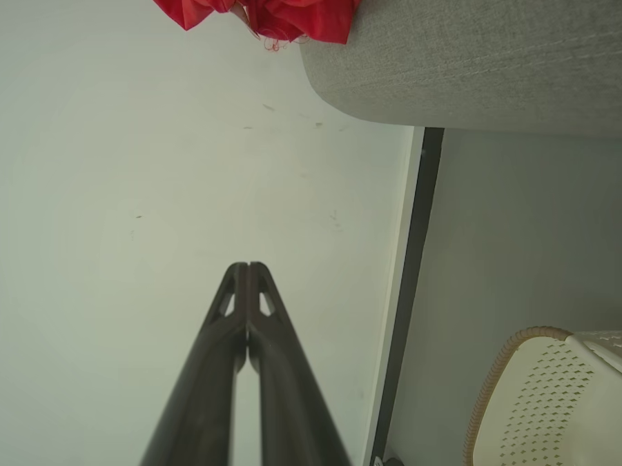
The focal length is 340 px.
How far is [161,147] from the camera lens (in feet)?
1.865

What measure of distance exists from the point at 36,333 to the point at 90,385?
0.576 ft

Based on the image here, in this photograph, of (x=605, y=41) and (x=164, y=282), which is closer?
(x=605, y=41)

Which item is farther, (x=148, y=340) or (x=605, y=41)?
(x=148, y=340)

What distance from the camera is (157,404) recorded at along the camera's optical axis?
2.346 ft

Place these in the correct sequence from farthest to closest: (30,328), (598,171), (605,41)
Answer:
1. (30,328)
2. (598,171)
3. (605,41)

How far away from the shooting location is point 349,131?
2.136 ft

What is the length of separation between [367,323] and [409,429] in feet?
0.991

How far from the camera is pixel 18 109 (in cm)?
48.2

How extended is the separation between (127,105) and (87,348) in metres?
0.516

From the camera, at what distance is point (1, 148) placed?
1.604 feet

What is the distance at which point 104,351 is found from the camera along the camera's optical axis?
2.163 ft

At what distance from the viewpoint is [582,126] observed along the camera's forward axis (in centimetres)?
20.5

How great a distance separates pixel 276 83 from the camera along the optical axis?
588mm

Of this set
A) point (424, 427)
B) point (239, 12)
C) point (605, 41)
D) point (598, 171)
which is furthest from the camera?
point (424, 427)

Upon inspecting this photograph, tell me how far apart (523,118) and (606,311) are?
1.176ft

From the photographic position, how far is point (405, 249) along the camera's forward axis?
2.505 feet

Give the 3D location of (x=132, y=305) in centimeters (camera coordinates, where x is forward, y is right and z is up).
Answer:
(64.6, -37.5, -15.3)

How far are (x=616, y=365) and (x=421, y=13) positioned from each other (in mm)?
327

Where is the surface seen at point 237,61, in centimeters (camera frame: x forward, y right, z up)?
(56.0, -12.3, 28.4)

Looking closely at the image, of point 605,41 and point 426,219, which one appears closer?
point 605,41

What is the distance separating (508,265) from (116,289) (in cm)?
72.0

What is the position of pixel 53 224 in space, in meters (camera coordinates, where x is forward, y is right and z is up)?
(0.550, -0.474, 0.020)
